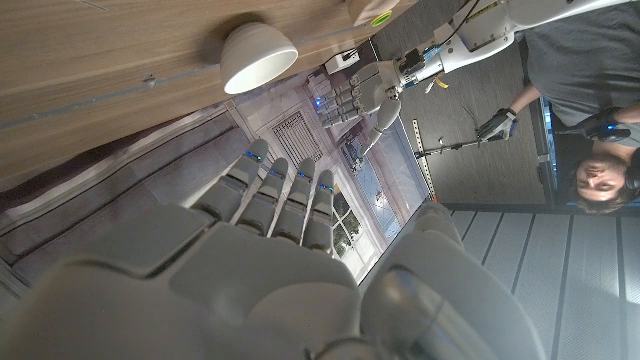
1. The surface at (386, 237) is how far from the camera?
Estimated at 1072 mm.
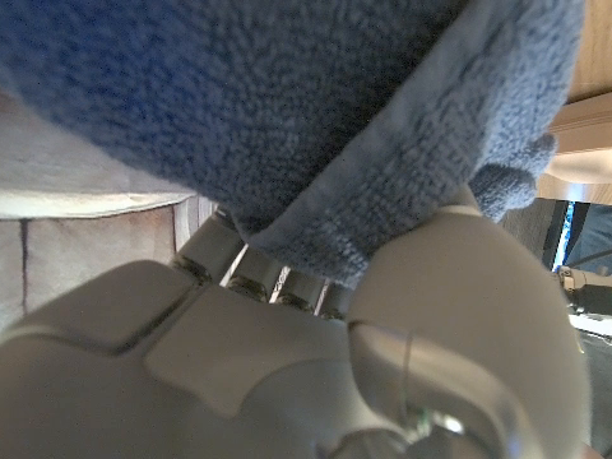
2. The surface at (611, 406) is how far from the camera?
Estimated at 887 mm.
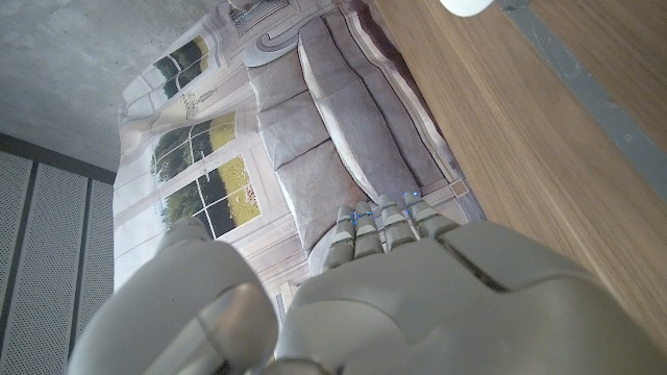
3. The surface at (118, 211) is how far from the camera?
Estimated at 642 mm.
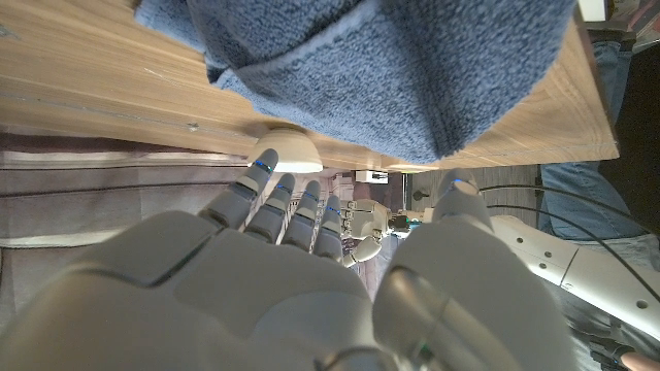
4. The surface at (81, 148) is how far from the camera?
Estimated at 540 mm.
